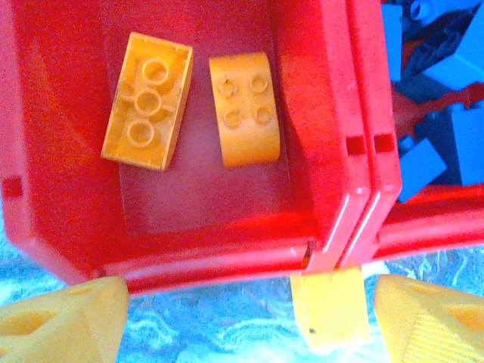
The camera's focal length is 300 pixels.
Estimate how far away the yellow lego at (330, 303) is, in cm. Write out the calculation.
True span ≈ 3.7 cm
Edges: (326, 273), (336, 348)
Apparent span = sqrt((336 - 326)^2 + (348 - 273)^2) = 76 px
Depth = focal length * true span / apparent span = 300 * 3.7 / 76 = 14.6 cm
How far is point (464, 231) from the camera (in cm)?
14.8
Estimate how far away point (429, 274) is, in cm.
18.5
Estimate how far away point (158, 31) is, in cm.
17.2
